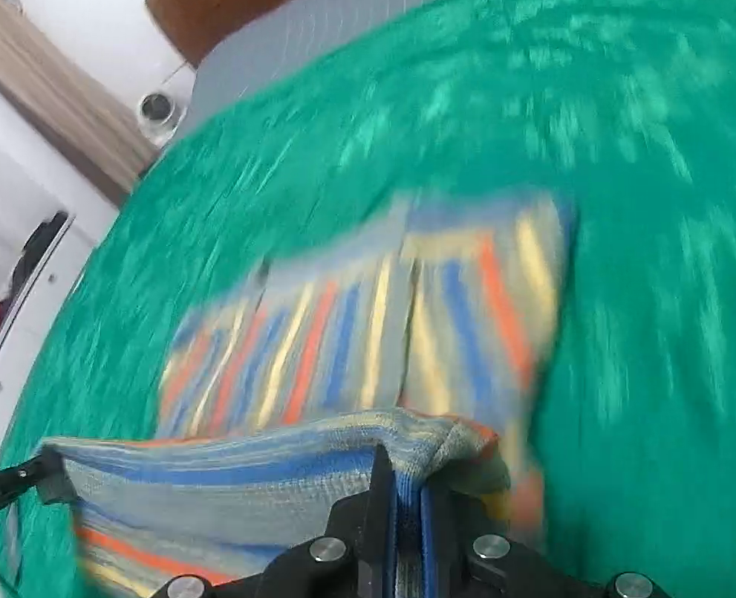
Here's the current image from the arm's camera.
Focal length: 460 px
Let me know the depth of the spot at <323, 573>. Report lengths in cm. I'd estimate 6.7 cm.
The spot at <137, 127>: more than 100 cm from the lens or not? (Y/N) Y
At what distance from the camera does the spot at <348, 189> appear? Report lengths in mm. I'd say 465 mm.
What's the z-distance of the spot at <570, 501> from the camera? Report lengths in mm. About 180 mm from the camera.
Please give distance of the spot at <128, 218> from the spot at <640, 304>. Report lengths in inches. Approximately 46.2 in.
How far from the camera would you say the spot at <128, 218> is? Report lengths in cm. That's 107.1 cm.
